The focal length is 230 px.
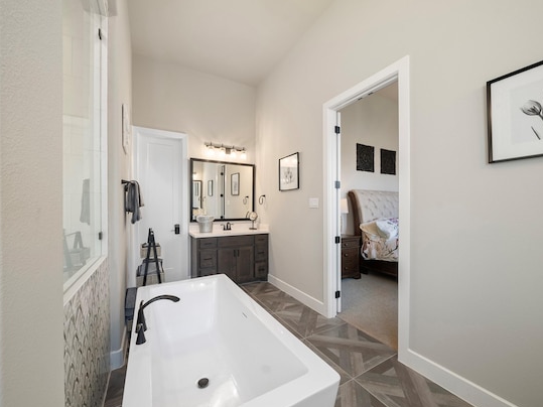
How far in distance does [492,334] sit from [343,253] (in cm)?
217

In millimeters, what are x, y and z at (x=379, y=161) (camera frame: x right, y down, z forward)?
(2133, -817, 4455)

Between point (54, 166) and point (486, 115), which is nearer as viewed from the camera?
point (54, 166)

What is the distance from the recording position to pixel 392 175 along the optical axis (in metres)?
4.62

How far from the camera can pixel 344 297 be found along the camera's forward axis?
114 inches

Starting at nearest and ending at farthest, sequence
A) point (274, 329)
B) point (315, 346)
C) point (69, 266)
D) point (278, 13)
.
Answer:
1. point (69, 266)
2. point (274, 329)
3. point (315, 346)
4. point (278, 13)

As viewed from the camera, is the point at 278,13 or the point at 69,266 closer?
the point at 69,266

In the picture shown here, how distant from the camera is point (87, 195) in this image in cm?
126

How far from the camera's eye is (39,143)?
40cm

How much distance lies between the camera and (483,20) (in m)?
1.32

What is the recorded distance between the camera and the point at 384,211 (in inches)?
163

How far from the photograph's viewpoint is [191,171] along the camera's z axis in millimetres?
3480

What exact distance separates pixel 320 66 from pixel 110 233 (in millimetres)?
2598

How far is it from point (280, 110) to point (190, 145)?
1462mm

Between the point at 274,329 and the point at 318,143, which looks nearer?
the point at 274,329

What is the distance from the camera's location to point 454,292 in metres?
1.43

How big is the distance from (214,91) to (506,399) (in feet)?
14.4

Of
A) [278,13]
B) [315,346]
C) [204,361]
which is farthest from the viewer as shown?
[278,13]

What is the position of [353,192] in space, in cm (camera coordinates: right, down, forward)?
(145, -18, 398)

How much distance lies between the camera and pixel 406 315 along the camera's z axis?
65.8 inches

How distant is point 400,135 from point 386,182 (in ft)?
9.99

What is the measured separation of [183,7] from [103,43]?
1341mm

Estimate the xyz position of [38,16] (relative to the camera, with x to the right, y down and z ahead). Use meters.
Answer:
(-0.40, -0.32, 0.40)
